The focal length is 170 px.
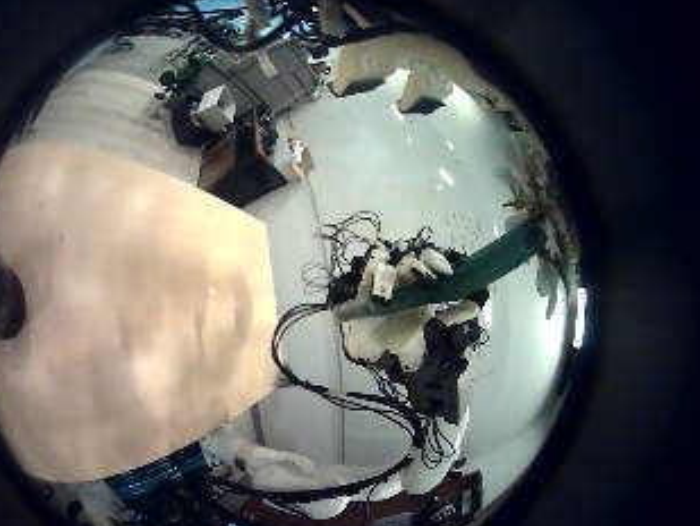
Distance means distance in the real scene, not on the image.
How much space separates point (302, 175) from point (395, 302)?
1.369 metres

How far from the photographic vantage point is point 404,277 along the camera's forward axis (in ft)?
0.552

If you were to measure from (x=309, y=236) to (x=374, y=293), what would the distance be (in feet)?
3.723

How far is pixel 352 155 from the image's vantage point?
1306 millimetres

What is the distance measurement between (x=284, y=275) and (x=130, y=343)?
1.092 meters

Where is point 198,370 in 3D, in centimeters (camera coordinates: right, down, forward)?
(-34.7, 26.1, 24.0)

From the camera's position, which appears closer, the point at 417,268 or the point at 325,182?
the point at 417,268

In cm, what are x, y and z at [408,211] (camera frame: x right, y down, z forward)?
(39.9, -33.4, 116.1)

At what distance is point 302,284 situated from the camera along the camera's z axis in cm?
115.5

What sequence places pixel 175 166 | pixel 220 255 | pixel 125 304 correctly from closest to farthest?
pixel 125 304, pixel 220 255, pixel 175 166

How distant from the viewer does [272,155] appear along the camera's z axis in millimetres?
1136

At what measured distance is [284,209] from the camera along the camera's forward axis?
51.39 inches

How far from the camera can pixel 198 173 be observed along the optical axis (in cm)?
108.8

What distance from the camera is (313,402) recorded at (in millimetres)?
969

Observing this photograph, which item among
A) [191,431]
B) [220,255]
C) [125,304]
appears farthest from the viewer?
[220,255]

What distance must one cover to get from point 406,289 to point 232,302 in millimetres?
503

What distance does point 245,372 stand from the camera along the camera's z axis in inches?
15.70

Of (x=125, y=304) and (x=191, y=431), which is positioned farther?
(x=191, y=431)

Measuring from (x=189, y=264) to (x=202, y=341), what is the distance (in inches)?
8.51

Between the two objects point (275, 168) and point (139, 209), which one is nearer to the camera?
point (139, 209)

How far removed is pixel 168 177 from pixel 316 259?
0.974m

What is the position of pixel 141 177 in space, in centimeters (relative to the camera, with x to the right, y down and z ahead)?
(-46.9, -26.5, 18.8)

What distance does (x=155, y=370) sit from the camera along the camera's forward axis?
0.135 metres
